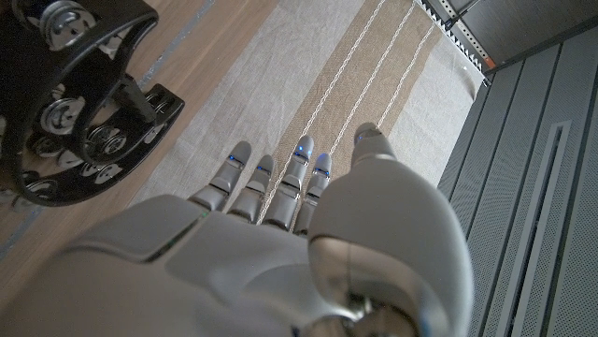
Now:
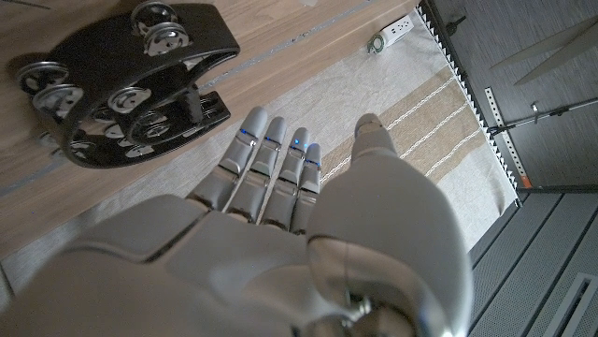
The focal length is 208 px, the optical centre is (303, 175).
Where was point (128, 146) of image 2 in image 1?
[93, 174]
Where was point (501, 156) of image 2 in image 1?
[460, 44]
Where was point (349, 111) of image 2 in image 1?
[304, 57]
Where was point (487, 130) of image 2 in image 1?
[441, 23]
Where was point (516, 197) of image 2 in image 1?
[483, 77]
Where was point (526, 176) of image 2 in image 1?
[488, 57]
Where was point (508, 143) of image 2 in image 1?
[465, 31]
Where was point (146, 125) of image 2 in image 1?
[100, 144]
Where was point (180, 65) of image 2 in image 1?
[99, 53]
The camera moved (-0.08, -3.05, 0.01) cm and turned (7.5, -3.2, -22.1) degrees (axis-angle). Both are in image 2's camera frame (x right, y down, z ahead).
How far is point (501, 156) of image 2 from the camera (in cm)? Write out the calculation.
In image 1: (460, 44)
Lens distortion: small, but non-square pixels can throw off triangulation
Estimated depth ~ 90.1 cm
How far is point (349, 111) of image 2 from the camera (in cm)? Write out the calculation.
In image 1: (304, 57)
Lens distortion: small, but non-square pixels can throw off triangulation
Estimated depth ~ 72.2 cm
